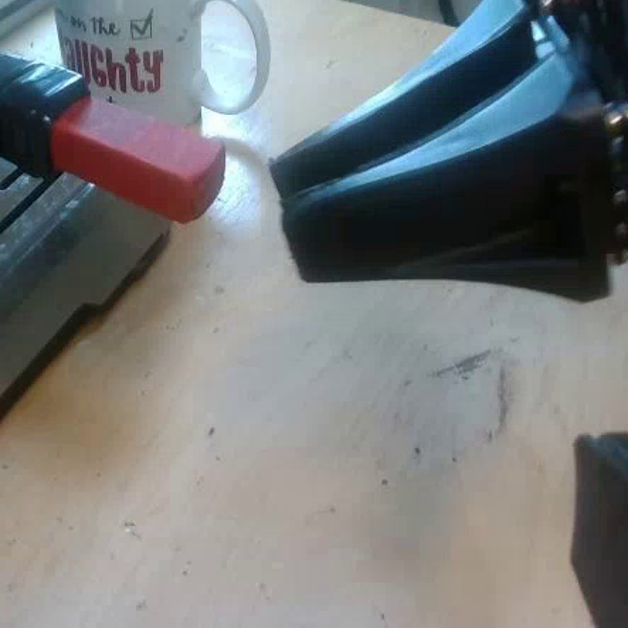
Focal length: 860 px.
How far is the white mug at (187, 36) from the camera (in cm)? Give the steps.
Actual size ≈ 11.5 cm
Opposite edges: (58, 36), (267, 36)
Size in pixels = 267 − 58 = 209 px
Distance from the camera = focal length × actual size ÷ size in pixels = 860 × 11.5 ÷ 209 = 47.3 cm
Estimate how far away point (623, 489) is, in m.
0.103
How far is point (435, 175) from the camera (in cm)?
18.8
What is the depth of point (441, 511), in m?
0.332
